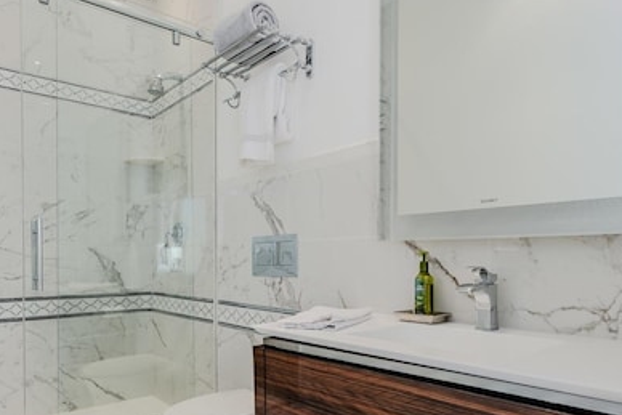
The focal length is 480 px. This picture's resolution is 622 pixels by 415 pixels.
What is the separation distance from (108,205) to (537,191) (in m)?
1.91

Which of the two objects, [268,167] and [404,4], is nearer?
[404,4]

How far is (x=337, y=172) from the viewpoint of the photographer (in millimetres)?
1839

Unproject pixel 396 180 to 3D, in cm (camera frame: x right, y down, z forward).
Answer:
(27, -8, 159)

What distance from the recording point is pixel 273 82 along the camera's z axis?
2.06 metres

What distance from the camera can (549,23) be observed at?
128 centimetres

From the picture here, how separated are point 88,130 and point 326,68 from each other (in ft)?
3.98

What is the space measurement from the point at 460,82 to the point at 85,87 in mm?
1764

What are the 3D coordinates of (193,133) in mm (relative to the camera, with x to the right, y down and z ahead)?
(-638, -389, 2587)

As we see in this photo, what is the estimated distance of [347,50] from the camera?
185cm

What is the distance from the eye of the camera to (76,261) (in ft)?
7.35

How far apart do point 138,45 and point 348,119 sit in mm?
1318

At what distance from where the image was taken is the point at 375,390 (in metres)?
0.98

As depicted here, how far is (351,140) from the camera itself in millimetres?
1794

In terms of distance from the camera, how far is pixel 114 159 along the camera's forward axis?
238cm

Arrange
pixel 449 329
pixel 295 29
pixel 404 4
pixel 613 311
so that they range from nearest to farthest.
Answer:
pixel 613 311
pixel 449 329
pixel 404 4
pixel 295 29

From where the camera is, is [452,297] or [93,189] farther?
[93,189]

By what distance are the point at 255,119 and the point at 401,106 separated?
73cm

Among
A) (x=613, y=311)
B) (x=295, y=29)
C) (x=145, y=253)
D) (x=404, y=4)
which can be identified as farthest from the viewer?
(x=145, y=253)

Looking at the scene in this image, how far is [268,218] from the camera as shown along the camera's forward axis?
7.03 feet

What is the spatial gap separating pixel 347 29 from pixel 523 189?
924mm

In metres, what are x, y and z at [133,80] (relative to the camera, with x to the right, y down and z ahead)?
(-0.91, -0.64, 2.47)
